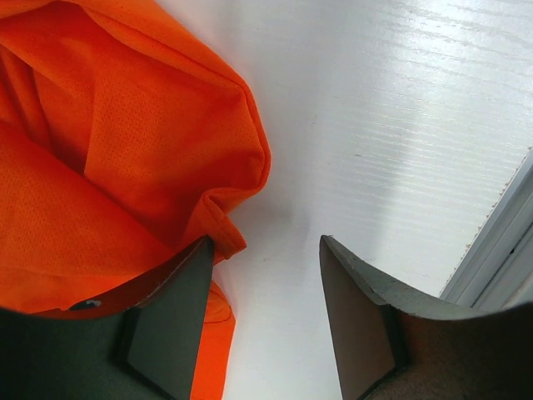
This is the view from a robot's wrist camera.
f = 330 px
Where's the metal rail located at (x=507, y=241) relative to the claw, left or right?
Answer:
The metal rail located at (x=507, y=241)? right.
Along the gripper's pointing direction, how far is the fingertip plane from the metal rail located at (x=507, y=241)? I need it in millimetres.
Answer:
12 millimeters or so.
